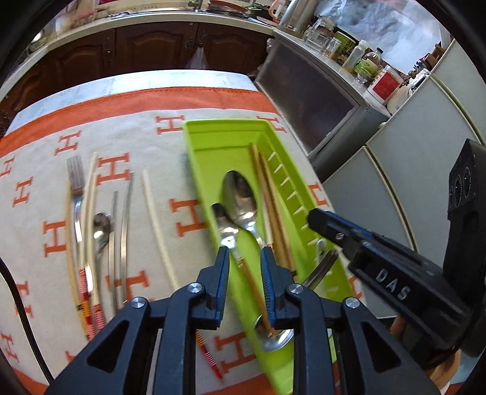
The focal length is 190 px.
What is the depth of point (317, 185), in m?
0.28
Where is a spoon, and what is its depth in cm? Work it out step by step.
Location: (237, 194)
Edge pixels: (229, 217), (256, 204)
Apparent size = sqrt((256 - 229)**2 + (217 - 204)**2) = 30 px
Physical size ~ 3.3 cm
Distance from the camera = focal length * physical size / apparent size = 190 * 3.3 / 30 = 20.9 cm
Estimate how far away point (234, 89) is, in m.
0.34
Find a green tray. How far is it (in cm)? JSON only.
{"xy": [218, 144], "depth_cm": 24.0}
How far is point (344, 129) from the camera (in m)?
0.49
